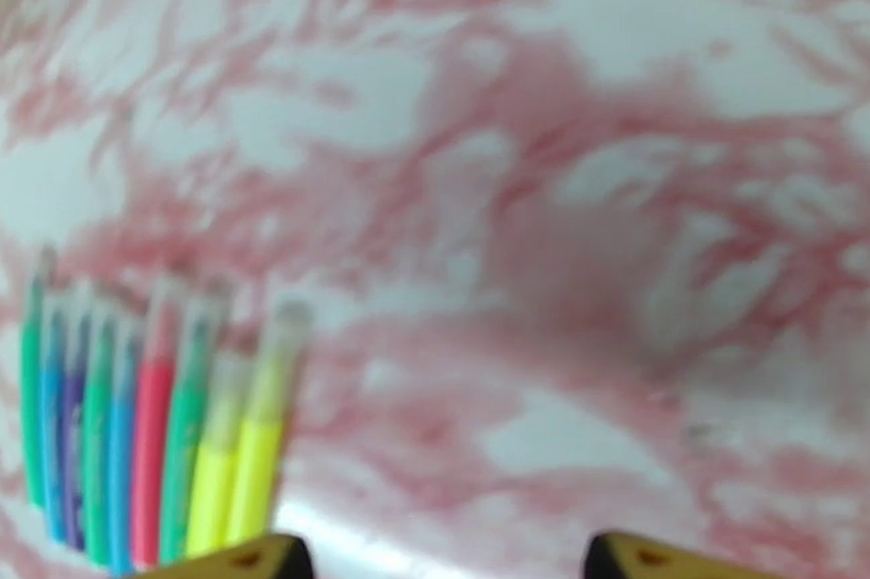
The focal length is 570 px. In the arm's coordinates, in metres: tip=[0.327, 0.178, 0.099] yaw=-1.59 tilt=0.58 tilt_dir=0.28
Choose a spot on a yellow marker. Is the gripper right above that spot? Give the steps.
Yellow marker: at (215, 461)
Going straight down, the gripper lands at: (512, 458)
Offset right in the image ≈ -0.107 m
Offset up in the image ≈ -0.007 m
Image right, in the arm's axes = (cos(yaw), sin(yaw)) = (cos(-1.59), sin(-1.59)) = (-0.019, -1.000)
Image up, in the arm's axes = (-sin(yaw), cos(yaw)) = (1.000, -0.019)
Move = offset right · image right + offset up · image up = -0.107 · (-0.019, -1.000) + (-0.007) · (1.000, -0.019) = (-0.005, 0.107) m
New position = tip + move = (0.327, 0.178) + (-0.005, 0.107) = (0.322, 0.285) m
Length of the move = √((-0.005)² + 0.107²) = 0.107 m
Lined up (within 0.02 m)? 0.107 ≥ 0.02, so no
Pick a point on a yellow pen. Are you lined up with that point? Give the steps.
Yellow pen: at (287, 331)
Going straight down, the gripper lands at: (512, 458)
Offset right in the image ≈ -0.080 m
Offset up in the image ≈ 0.042 m
Image right, in the arm's axes = (cos(yaw), sin(yaw)) = (cos(-1.59), sin(-1.59)) = (-0.019, -1.000)
Image up, in the arm's axes = (-sin(yaw), cos(yaw)) = (1.000, -0.019)
Move = offset right · image right + offset up · image up = -0.080 · (-0.019, -1.000) + 0.042 · (1.000, -0.019) = (0.044, 0.079) m
New position = tip + move = (0.327, 0.178) + (0.044, 0.079) = (0.371, 0.257) m
Length of the move = √(0.044² + 0.079²) = 0.090 m
Lined up (within 0.02 m)? 0.090 ≥ 0.02, so no
